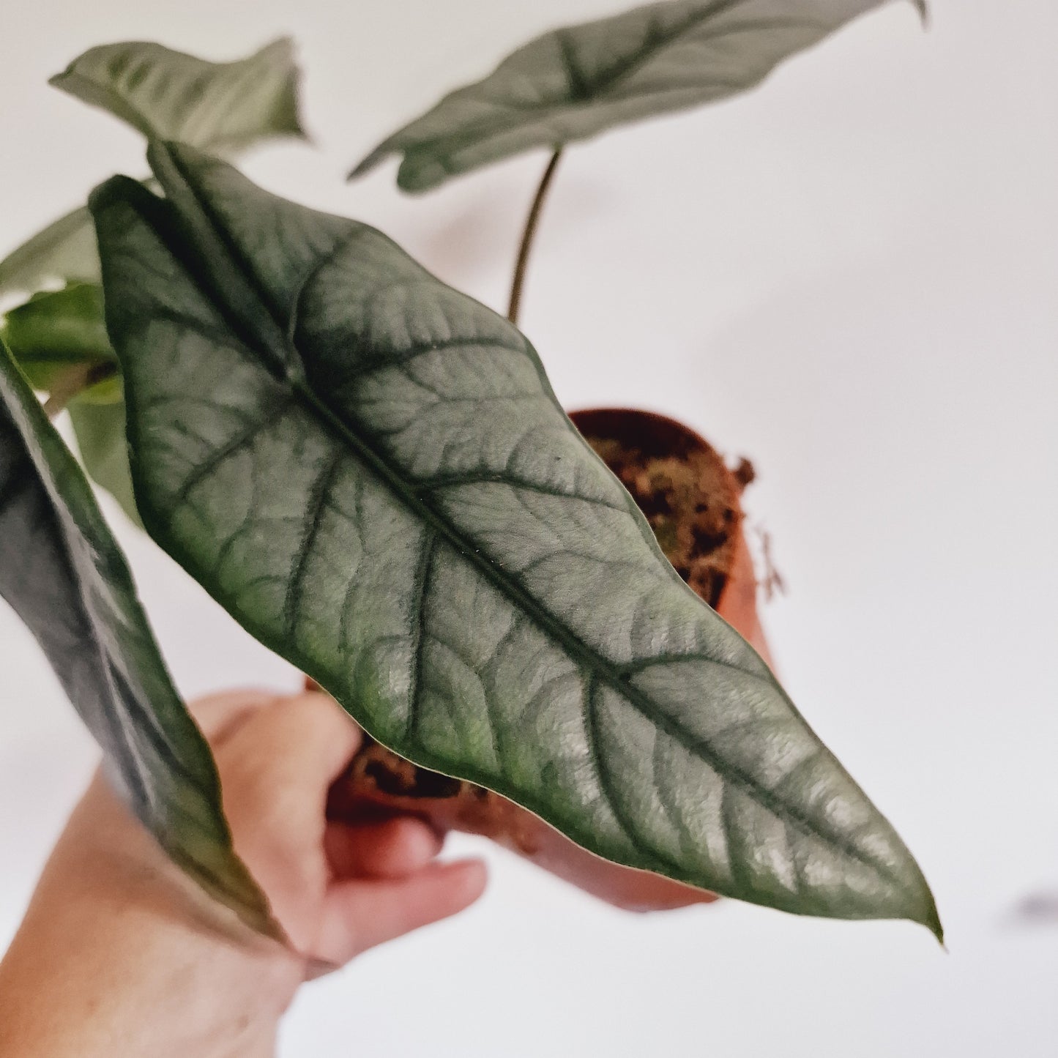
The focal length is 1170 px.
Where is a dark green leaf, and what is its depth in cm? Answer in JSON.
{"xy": [454, 546], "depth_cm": 15.9}
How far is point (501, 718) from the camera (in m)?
0.151
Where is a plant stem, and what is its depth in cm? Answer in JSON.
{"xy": [530, 236], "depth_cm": 24.6}
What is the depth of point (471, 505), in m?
0.161
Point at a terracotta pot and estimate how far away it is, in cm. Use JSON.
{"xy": [501, 815], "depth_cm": 22.7}
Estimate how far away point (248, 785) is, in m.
0.247
